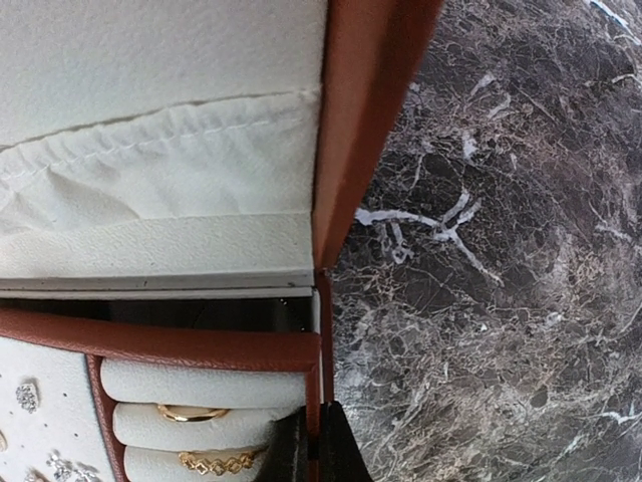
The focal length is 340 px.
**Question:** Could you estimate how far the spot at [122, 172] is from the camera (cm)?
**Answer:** Approximately 6.6 centimeters

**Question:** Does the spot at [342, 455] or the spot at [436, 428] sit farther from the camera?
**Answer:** The spot at [436, 428]

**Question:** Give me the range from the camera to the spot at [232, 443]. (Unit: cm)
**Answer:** Approximately 8.0 centimeters

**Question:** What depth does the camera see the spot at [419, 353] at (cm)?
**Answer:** Approximately 17.1 centimeters

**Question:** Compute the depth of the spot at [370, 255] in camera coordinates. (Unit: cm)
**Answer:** Approximately 16.6 centimeters

